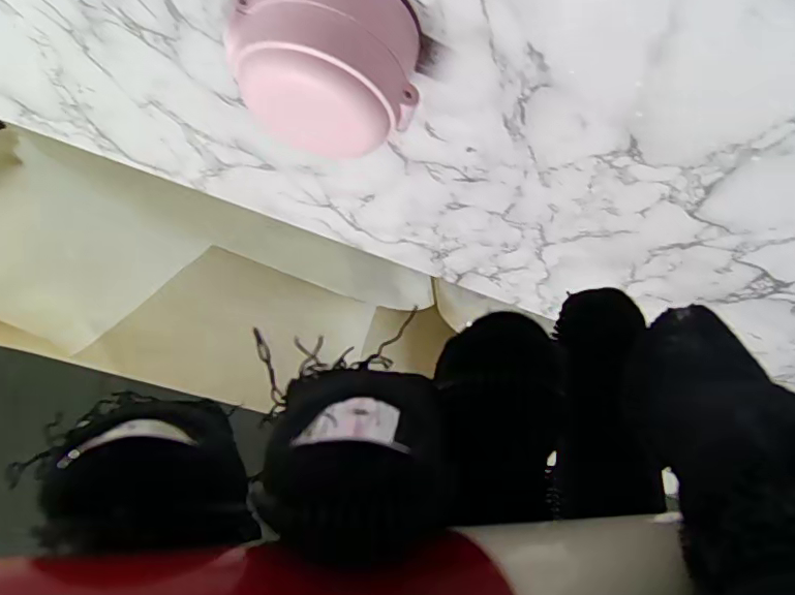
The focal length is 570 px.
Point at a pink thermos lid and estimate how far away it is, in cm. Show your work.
Pixel: (320, 29)
Opposite edges: (228, 61), (416, 61)
Size in the image = 416 − 228 = 188 px
True size ≈ 6.8 cm
Depth = focal length × true size / size in the image = 570 × 6.8 / 188 = 20.6 cm
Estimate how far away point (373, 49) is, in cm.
19.9
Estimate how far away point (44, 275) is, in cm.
47.1
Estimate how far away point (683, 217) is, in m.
0.315
